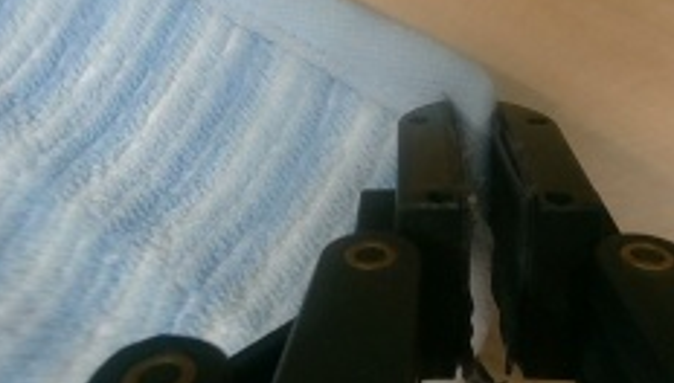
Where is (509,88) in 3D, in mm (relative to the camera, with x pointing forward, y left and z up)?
(133, -38, 22)

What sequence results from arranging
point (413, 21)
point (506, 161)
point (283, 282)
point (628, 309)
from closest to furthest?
point (628, 309) → point (506, 161) → point (283, 282) → point (413, 21)

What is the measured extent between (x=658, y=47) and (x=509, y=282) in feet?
0.264

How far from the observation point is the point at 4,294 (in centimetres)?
11.9

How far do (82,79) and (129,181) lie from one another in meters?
0.025

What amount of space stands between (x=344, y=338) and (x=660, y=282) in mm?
35

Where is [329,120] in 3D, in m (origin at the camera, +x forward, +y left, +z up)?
(0.121, 0.001, 0.014)

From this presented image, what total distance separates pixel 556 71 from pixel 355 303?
0.089 meters

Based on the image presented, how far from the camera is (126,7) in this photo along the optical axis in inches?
5.29

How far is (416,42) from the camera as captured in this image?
12.1cm

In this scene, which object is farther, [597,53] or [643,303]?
[597,53]

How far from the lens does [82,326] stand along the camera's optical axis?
0.115 meters

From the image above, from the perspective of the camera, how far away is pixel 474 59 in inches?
5.22

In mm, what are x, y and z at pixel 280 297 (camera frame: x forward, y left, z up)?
(112, 9, -18)

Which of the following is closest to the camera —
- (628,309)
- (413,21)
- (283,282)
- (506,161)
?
(628,309)

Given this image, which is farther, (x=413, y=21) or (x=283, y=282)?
(x=413, y=21)

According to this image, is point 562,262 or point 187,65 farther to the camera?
point 187,65

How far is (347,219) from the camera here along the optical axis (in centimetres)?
11.4

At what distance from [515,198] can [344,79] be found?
5.1cm

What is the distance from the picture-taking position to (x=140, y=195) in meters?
0.122

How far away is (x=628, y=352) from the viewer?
6.3 cm

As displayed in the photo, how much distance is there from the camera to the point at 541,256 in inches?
3.00

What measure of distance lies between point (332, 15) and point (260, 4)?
16 millimetres
